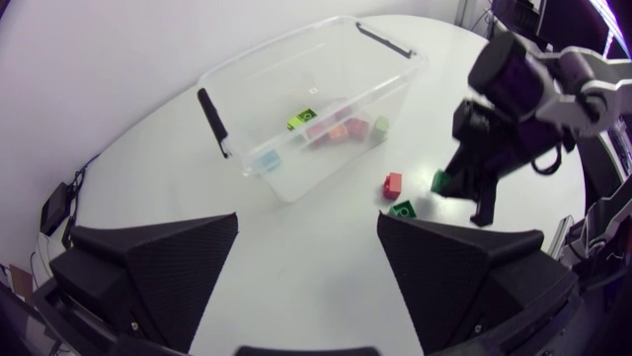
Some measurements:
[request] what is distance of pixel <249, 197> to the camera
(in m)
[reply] Approximately 0.371 meters.
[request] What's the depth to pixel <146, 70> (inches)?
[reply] Approximately 18.2 inches.
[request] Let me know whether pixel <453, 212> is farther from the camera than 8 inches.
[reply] Yes.
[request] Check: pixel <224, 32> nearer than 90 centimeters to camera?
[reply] Yes.
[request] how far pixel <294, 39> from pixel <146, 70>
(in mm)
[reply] Approximately 446 millimeters.
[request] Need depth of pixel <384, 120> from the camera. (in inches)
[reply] Approximately 12.6 inches.
